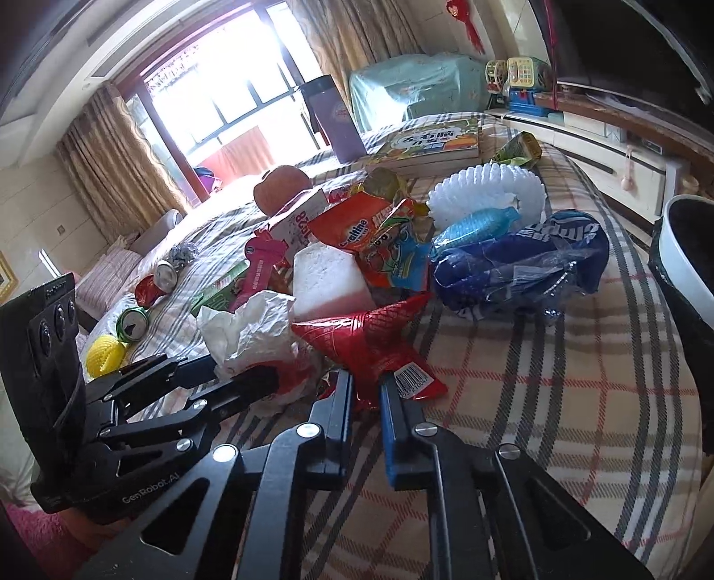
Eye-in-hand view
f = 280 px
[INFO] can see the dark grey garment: nope
